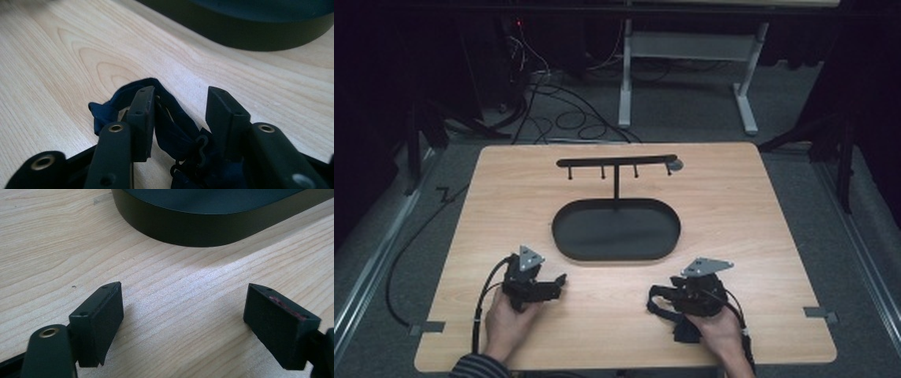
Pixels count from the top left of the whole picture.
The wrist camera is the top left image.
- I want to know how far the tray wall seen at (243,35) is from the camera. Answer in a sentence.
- In camera coordinates, the tray wall seen at (243,35) has a depth of 130 mm.
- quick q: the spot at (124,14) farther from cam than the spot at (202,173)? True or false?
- True
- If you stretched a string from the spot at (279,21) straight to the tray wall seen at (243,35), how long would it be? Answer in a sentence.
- The vector from the spot at (279,21) to the tray wall seen at (243,35) has a length of 24 mm.
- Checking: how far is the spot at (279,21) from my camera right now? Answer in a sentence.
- The camera sees the spot at (279,21) at a depth of 113 mm.
